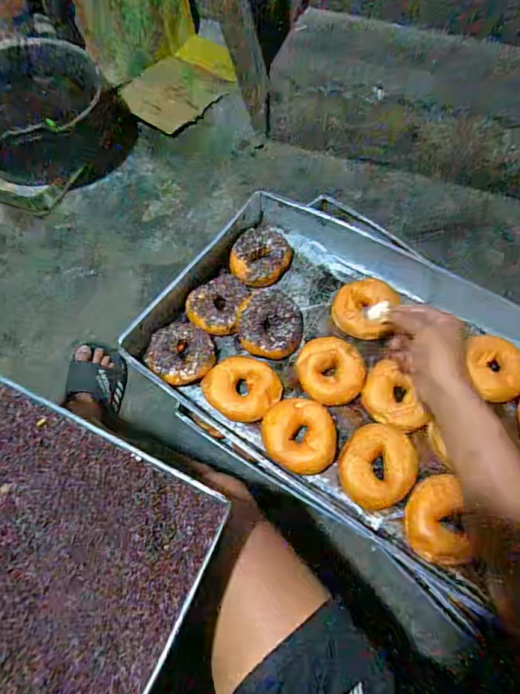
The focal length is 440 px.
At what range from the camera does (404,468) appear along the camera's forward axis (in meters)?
0.540

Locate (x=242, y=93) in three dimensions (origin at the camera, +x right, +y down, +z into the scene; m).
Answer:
(-0.050, -0.708, 1.229)

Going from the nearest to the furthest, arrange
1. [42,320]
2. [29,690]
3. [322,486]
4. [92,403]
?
[29,690], [322,486], [92,403], [42,320]

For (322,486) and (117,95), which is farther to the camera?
(117,95)

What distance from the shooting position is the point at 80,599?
41.5 centimetres

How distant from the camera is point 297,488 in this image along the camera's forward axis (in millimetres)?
565

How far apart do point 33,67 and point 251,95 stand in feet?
2.095

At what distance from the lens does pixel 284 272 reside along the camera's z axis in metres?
0.724

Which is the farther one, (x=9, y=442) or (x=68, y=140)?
(x=68, y=140)

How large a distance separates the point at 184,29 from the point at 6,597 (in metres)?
1.525

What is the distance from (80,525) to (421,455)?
1.298 feet

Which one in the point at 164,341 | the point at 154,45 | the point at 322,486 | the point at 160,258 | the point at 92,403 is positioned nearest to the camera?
the point at 322,486

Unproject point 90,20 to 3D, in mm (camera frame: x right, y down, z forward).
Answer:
(-475, -916, 1232)

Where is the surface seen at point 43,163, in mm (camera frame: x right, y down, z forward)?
(-568, -481, 1153)

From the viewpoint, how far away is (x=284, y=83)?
119.4 centimetres

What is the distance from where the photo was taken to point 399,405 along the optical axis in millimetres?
586

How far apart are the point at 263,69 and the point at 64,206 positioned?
25.55 inches

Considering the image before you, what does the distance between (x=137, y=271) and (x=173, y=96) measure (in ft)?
2.159

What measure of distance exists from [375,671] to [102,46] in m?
1.569

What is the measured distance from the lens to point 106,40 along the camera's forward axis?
1.268 meters

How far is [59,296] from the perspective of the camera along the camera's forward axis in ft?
3.425

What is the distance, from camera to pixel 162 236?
3.775ft

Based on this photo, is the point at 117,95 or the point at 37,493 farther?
the point at 117,95
